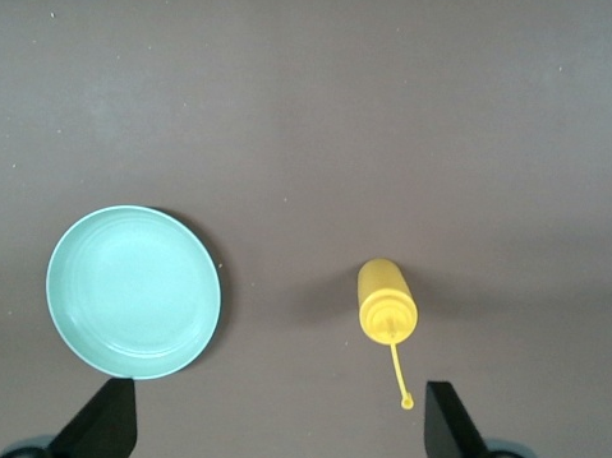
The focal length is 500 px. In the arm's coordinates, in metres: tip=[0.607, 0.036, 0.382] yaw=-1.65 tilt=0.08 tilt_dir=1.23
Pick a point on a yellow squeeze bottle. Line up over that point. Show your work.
Yellow squeeze bottle: pixel (383, 294)
Spot straight below the gripper: (333, 234)
Offset right in the image ~ 0.048 m
Offset up in the image ~ -0.031 m
Image right, in the arm's axes = (cos(yaw), sin(yaw)) = (cos(-1.65), sin(-1.65)) = (-0.079, -0.997)
Image up, in the arm's axes = (-sin(yaw), cos(yaw)) = (0.997, -0.079)
Move = offset right * image right + offset up * image up = 0.048 * (-0.079, -0.997) + (-0.031) * (0.997, -0.079) = (-0.035, -0.045) m
Target = tip + move = (0.607, 0.036) + (-0.035, -0.045) = (0.572, -0.009) m
Length of the move = sqrt((-0.035)**2 + (-0.045)**2) = 0.057 m
Already lined up (within 0.02 m)? 0.057 >= 0.02, so no
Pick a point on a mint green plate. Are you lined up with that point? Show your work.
Mint green plate: pixel (133, 287)
Spot straight below the gripper: (333, 234)
Offset right in the image ~ -0.228 m
Offset up in the image ~ -0.061 m
Image right, in the arm's axes = (cos(yaw), sin(yaw)) = (cos(-1.65), sin(-1.65)) = (-0.079, -0.997)
Image up, in the arm's axes = (-sin(yaw), cos(yaw)) = (0.997, -0.079)
Move = offset right * image right + offset up * image up = -0.228 * (-0.079, -0.997) + (-0.061) * (0.997, -0.079) = (-0.043, 0.232) m
Target = tip + move = (0.607, 0.036) + (-0.043, 0.232) = (0.564, 0.268) m
Length of the move = sqrt((-0.043)**2 + 0.232**2) = 0.236 m
Lined up (within 0.02 m)? 0.236 >= 0.02, so no
